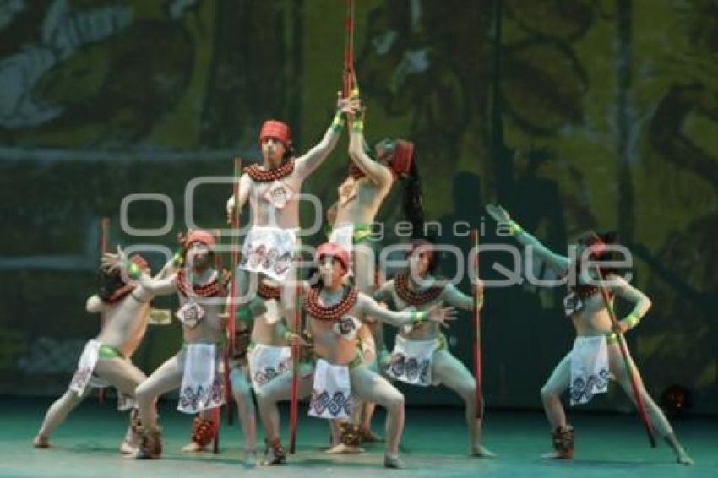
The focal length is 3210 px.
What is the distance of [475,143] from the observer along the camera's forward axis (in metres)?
20.6

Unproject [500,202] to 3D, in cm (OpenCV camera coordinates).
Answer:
(91, -24, 2062)

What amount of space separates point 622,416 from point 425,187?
1.95 metres

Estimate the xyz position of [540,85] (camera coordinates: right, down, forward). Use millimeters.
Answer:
(1160, -982, 20534)

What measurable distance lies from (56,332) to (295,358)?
602 cm

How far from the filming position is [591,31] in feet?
67.1

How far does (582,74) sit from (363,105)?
1.41 m

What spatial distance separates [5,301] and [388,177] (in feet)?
17.4

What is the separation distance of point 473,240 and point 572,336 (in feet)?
15.0

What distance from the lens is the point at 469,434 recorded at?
1820 cm

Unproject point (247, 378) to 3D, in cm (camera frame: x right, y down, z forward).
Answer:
(-58, 73, 1672)

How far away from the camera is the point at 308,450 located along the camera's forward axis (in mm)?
17092

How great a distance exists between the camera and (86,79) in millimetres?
21365

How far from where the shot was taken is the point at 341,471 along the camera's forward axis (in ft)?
50.5

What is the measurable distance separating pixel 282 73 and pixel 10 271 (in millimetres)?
2342

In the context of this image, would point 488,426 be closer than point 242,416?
No

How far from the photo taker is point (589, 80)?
2045 cm

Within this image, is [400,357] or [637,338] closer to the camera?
[400,357]

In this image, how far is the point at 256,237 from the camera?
1668cm

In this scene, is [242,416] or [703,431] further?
[703,431]

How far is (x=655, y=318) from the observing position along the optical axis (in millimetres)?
20462
